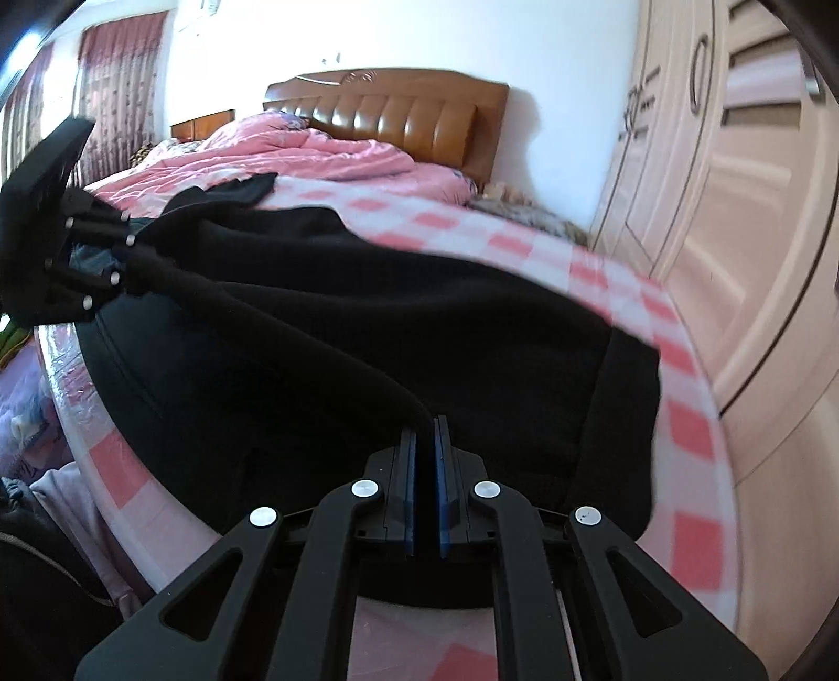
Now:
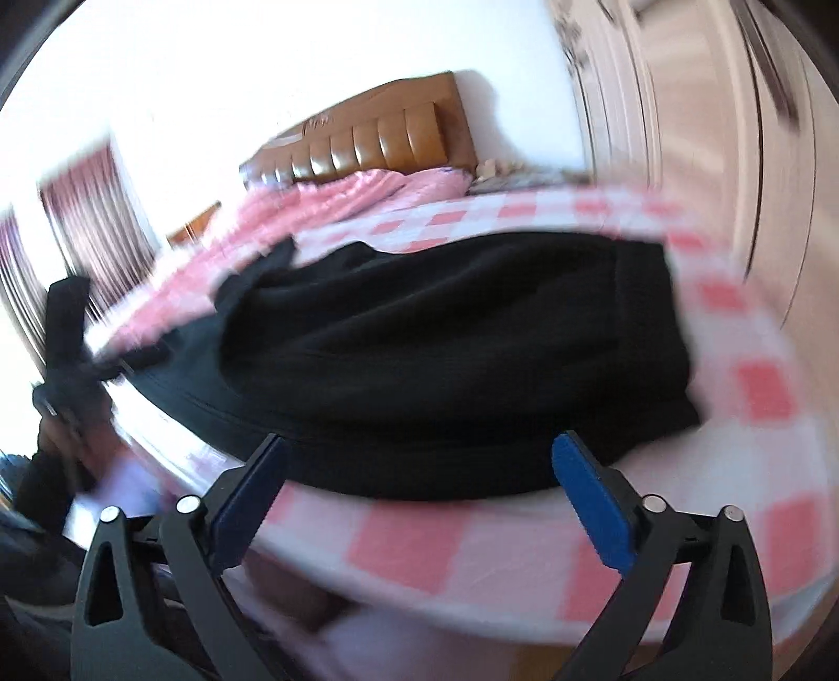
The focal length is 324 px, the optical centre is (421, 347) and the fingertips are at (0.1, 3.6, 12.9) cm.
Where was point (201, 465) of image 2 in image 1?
[73, 404]
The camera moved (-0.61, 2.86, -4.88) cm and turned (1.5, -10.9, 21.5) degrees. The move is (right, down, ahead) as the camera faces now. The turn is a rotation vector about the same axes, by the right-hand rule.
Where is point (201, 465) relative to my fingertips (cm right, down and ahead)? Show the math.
Same point in image 1: (73, 404)
Lens distortion: too large to triangulate
Depth by eye ~ 23.5 cm
Right of the camera ~ -20.6 cm
Down from the camera ~ 11.1 cm
Offset = (right, down, depth) - fingertips = (-20.6, 11.1, 23.5) - (0.1, 3.6, 12.9) = (-20.7, 7.5, 10.6) cm
Would closing now pinch that exact spot? no
